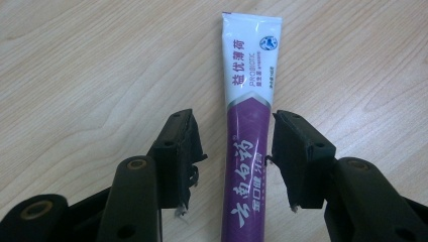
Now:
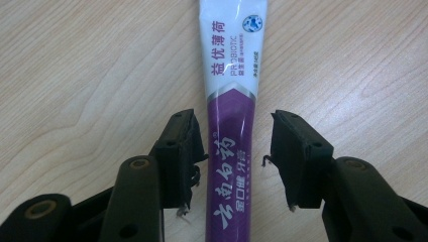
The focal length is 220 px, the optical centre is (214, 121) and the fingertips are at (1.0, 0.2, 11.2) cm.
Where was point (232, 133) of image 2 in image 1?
[250, 137]
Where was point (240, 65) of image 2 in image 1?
[258, 77]
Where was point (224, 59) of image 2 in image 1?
[244, 72]
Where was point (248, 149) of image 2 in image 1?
[264, 152]
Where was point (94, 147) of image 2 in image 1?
[117, 149]
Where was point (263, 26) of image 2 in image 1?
[278, 46]
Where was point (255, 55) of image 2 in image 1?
[271, 70]
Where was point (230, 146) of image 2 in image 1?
[248, 148]
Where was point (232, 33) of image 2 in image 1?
[251, 50]
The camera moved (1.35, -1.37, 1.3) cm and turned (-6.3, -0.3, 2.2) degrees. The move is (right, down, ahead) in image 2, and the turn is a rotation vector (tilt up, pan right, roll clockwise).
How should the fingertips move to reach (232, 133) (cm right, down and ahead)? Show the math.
Match in image 1: (250, 137)
Lens distortion: small
Corrected for the turn = (250, 137) rotated by (6.3, 0.3, -2.2) degrees = (251, 111)
Disparity in y = 111 − 133 = -22 px
Pixels from centre = 111 − 121 = -10 px
Depth = (focal length × move down − pixels from centre × move ahead) ÷ disparity = (220 × (-1.37) − (-10) × 1.3) ÷ (-22) = (-301.4 − (-13)) ÷ (-22) = -288.4 ÷ (-22) = 13.1 cm
Right of the camera = (x − centre x) × depth ÷ focal length = (232 − 214) × 13.1 ÷ 220 = 1.1 cm
Down from the camera = (y − centre y) × depth ÷ focal length = (133 − 121) × 13.1 ÷ 220 = 0.7 cm
Offset = (right, down, depth) − fingertips = (1.1, 0.7, 13.1) − (1.0, 0.2, 11.2) = (0.1, 0.5, 1.9) cm
Between the fingers? no
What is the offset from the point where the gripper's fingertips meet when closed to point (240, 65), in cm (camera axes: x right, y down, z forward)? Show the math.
Match in image 1: (258, 77)
Lens distortion: small
Corrected for the turn = (258, 77) rotated by (6.3, 0.3, -2.2) degrees = (258, 49)
Disparity in x = 258 − 240 = 18 px
Pixels from centre = 258 − 214 = 44 px
Depth = (focal length × move right − pixels from centre × move ahead) ÷ disparity = (220 × 1.35 − 44 × 1.3) ÷ 18 = (297 − 57.2) ÷ 18 = 239.8 ÷ 18 = 13.3 cm
Right of the camera = (x − centre x) × depth ÷ focal length = (240 − 214) × 13.3 ÷ 220 = 1.6 cm
Down from the camera = (y − centre y) × depth ÷ focal length = (65 − 121) × 13.3 ÷ 220 = -3.4 cm
Offset = (right, down, depth) − fingertips = (1.6, -3.4, 13.3) − (1.0, 0.2, 11.2) = (0.6, -3.6, 2.1) cm
Between the fingers? no
